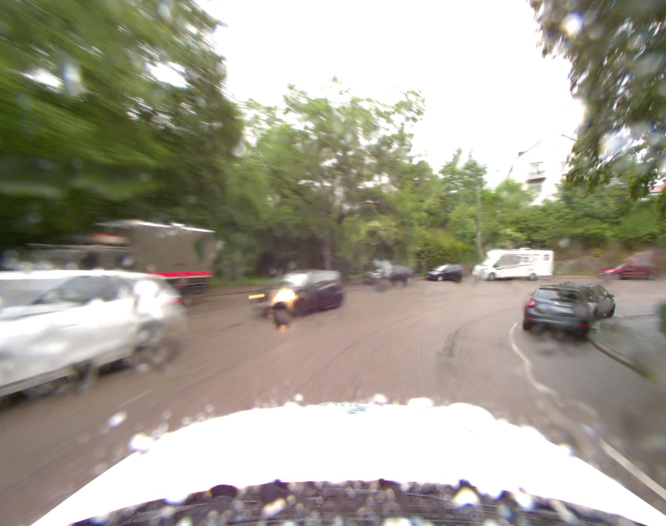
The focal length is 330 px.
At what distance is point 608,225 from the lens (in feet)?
117

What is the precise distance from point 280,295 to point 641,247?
42659 mm

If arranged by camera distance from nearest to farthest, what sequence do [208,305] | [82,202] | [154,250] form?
[154,250] → [208,305] → [82,202]

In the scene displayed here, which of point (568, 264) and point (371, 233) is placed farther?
point (568, 264)

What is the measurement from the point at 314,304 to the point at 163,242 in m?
5.75

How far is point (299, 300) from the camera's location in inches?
435

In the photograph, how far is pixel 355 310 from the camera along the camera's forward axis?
12.3 metres

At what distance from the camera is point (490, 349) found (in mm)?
7103

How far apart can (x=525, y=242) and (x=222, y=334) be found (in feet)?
118

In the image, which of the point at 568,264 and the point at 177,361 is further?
the point at 568,264

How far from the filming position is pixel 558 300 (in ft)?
30.4

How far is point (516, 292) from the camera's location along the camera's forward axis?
2198cm

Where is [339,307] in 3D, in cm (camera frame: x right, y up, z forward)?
(26, -175, 1322)

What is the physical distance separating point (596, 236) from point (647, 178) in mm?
25669

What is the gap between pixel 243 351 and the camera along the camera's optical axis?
626cm

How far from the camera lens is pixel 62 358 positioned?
168 inches

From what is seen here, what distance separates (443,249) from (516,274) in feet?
23.1

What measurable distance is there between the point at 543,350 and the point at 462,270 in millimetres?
22549

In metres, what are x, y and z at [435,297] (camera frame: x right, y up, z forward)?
(5.51, -1.86, 17.67)

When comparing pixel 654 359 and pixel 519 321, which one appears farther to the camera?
pixel 519 321

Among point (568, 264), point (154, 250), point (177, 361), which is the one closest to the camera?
point (177, 361)

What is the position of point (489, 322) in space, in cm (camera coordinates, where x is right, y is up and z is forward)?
(524, -199, 1089)

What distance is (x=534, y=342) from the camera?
8174 mm
